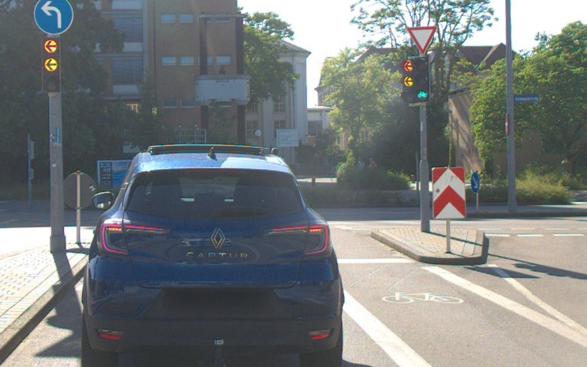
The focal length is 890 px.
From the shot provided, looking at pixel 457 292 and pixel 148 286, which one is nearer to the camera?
pixel 148 286

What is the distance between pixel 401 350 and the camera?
7397mm

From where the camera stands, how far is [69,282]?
10329mm

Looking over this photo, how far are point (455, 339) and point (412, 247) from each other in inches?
259

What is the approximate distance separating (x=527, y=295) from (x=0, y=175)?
49.7 metres

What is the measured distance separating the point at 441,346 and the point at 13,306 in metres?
3.98

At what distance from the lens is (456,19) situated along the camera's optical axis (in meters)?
66.8

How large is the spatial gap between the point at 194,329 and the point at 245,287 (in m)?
0.40

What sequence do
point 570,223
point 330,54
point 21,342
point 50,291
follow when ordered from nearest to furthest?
point 21,342
point 50,291
point 570,223
point 330,54

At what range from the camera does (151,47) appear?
257 ft

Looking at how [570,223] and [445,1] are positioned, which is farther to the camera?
[445,1]

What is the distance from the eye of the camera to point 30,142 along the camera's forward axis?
2025 inches

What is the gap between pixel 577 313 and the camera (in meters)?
9.32

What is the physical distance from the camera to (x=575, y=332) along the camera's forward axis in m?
8.31

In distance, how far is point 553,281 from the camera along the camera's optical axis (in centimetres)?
1152

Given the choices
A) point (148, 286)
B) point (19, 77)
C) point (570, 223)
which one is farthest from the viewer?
point (19, 77)

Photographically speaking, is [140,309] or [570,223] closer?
[140,309]

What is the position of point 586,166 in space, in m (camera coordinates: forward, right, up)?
(56.59, 17.92, 1.01)

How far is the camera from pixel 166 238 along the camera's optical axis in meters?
5.65

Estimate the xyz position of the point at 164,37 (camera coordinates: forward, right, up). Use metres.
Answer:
(78.48, -11.41, 12.34)

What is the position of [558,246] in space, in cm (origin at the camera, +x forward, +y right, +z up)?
(1575, 451, -102)

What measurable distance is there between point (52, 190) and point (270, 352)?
45870 mm

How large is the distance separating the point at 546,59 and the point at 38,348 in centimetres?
4150
